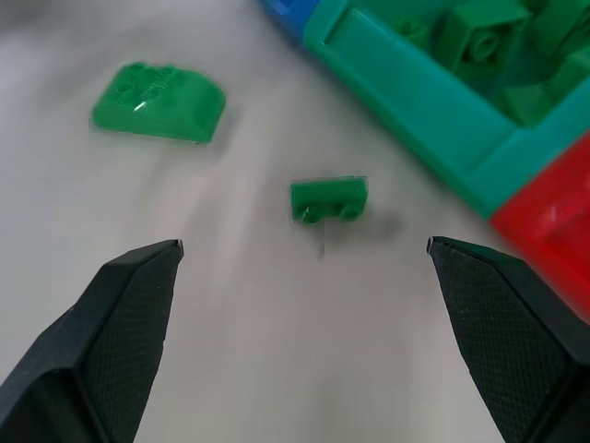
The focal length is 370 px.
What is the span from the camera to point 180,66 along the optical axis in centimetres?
22.3

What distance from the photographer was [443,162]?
0.467 feet

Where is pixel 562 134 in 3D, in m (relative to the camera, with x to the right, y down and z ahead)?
(0.089, -0.028, 0.118)

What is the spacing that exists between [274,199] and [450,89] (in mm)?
87

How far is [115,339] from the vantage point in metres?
0.063

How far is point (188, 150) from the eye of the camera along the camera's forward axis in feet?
0.632

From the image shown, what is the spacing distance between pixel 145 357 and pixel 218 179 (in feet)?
0.388

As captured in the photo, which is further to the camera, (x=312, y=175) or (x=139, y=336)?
(x=312, y=175)

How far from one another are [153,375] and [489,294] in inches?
2.89

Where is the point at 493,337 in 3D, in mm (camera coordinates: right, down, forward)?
(41, 23, 72)

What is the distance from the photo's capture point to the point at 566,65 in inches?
6.48

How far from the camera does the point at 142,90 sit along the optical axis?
17.6 centimetres

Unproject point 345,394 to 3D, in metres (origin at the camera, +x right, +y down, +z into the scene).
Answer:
(0.019, 0.060, 0.125)

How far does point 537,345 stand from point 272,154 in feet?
0.484

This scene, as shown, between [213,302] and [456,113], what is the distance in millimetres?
121

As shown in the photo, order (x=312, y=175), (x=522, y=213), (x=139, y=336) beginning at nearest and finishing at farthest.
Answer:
(x=139, y=336) → (x=522, y=213) → (x=312, y=175)

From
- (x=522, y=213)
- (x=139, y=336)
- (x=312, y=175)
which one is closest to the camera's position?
(x=139, y=336)

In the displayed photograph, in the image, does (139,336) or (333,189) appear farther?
(333,189)

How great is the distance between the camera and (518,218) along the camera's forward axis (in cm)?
12.6

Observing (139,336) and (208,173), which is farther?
(208,173)

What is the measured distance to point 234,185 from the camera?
0.179m

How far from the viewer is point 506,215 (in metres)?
0.129

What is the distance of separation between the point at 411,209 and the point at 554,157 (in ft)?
0.190
